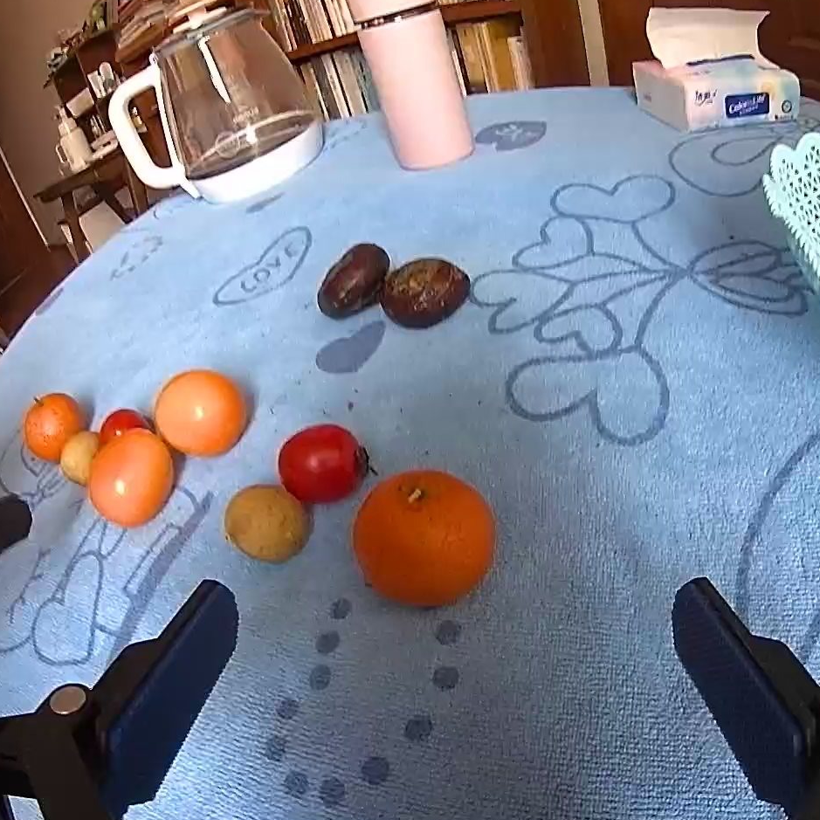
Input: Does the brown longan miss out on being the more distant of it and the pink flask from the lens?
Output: Yes
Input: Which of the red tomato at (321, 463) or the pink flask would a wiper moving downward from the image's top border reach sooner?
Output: The pink flask
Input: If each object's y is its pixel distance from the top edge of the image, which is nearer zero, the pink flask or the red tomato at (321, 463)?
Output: The pink flask
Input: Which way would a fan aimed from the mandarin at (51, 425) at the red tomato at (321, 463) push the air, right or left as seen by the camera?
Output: Right
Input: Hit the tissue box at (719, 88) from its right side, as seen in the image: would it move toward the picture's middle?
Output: Yes
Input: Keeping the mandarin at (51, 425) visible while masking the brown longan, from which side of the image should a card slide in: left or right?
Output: Right
